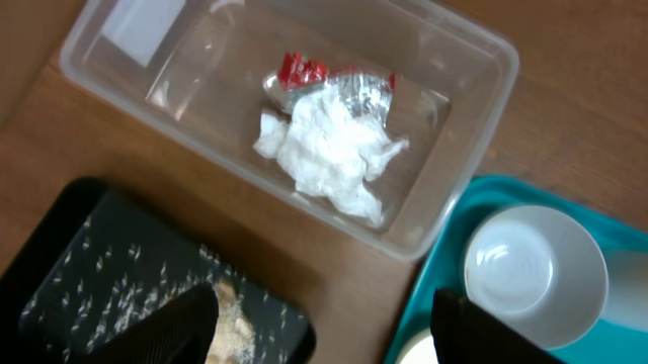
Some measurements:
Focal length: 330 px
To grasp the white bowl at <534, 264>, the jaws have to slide right.
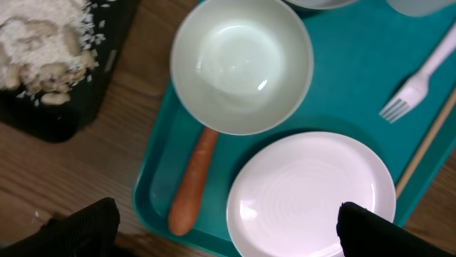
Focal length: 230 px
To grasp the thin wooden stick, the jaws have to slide right.
